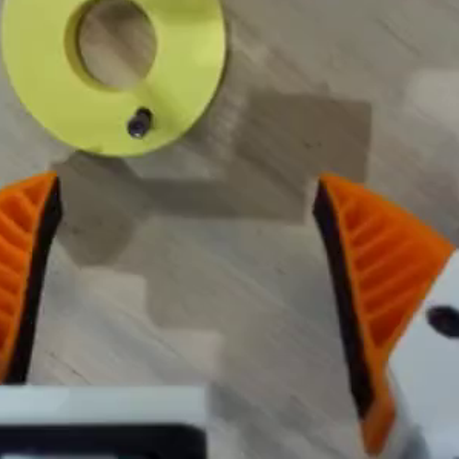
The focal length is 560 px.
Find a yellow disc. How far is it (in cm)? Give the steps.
Location: (37, 52)
Edges: (0, 39), (226, 39)
Size in the image = 226 - 0 = 226 px
Real size ≈ 9.1 cm
Depth = focal length * real size / size in the image = 560 * 9.1 / 226 = 22.5 cm
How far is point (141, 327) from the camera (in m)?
0.271
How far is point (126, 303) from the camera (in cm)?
26.9
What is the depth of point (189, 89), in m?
0.224
